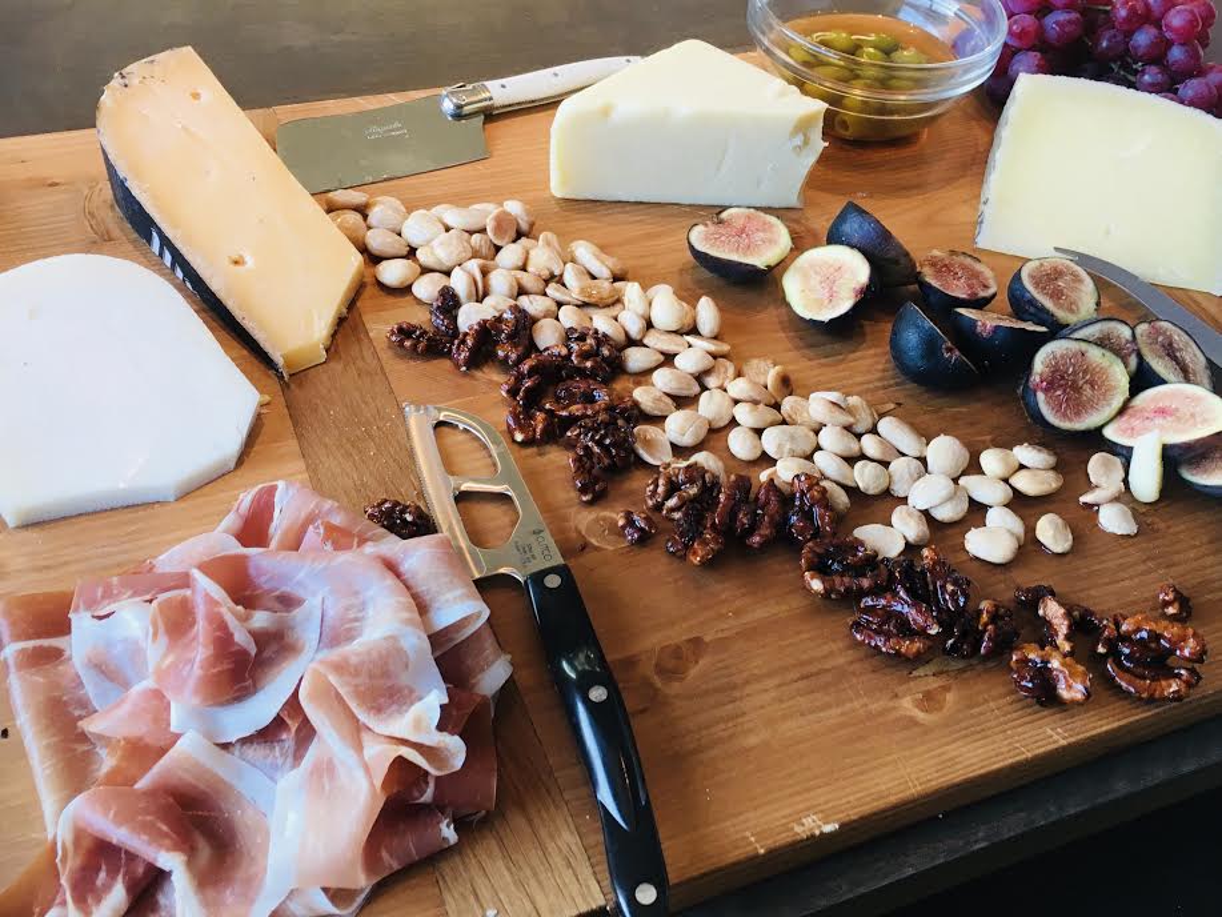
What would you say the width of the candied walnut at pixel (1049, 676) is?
0.8 inches
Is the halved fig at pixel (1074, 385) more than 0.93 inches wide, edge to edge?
yes
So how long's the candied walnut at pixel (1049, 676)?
1.2 inches
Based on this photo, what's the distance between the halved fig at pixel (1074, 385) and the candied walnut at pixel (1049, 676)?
5.3 inches
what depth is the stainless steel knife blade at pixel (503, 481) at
22.1 inches
